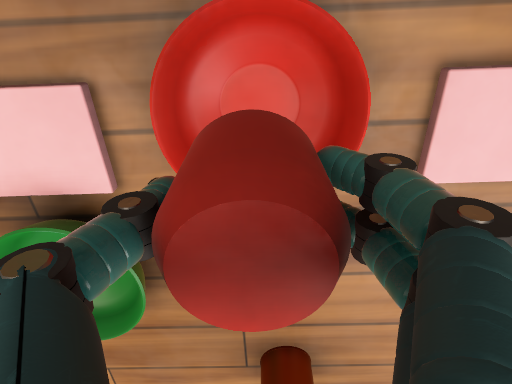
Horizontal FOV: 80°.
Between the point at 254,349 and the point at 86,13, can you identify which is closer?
the point at 86,13

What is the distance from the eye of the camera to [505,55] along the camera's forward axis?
0.714 feet

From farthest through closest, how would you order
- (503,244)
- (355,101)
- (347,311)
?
(347,311)
(355,101)
(503,244)

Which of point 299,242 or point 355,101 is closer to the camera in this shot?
point 299,242

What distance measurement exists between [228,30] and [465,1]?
15.8 cm

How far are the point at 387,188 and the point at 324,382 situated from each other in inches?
16.52

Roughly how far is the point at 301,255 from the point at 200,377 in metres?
0.416

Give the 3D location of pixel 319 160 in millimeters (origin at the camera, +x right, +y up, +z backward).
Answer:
(23, 11, -109)

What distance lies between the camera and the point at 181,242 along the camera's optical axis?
79mm

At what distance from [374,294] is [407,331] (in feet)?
0.937

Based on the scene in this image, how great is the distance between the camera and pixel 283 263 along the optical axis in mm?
82

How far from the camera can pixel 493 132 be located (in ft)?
0.763

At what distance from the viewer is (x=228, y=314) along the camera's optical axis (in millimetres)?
92

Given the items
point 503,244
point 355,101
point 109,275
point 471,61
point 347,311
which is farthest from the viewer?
point 347,311

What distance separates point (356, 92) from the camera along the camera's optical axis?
0.195m

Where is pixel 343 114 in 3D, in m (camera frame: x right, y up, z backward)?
(0.061, 0.054, -0.214)

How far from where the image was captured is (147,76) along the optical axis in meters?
0.227

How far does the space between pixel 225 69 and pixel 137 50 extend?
0.214ft

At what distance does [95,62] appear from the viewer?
223 millimetres

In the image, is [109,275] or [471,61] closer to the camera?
[109,275]

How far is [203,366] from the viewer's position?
40.1cm

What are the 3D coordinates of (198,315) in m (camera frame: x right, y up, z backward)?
(-0.017, -0.037, -0.092)

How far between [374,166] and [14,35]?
25.9 centimetres
